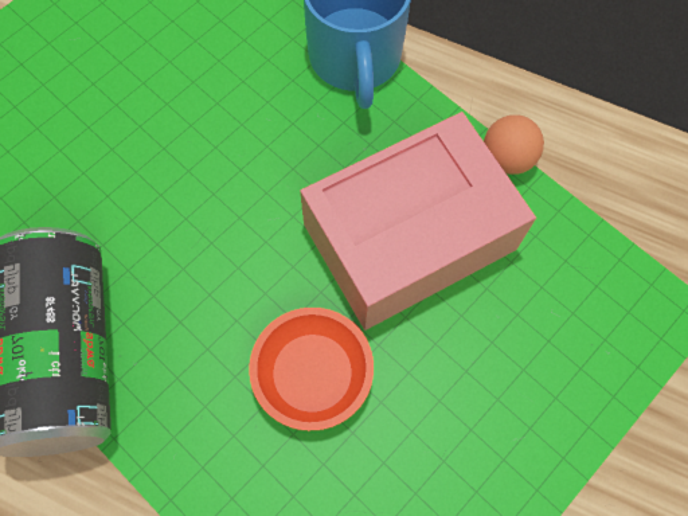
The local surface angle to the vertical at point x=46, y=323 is 71 degrees.
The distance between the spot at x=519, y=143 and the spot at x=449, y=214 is 3.1 inches.
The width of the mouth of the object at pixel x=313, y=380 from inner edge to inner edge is 2.6 inches.
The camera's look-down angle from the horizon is 69 degrees.
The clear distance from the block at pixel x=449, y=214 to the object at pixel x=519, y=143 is 0.5 inches.
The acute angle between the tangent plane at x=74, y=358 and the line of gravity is 45 degrees.
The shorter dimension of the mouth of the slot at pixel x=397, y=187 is 1.7 inches.
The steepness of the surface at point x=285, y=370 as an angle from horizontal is 0 degrees.
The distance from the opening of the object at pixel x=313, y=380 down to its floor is 0.6 inches.
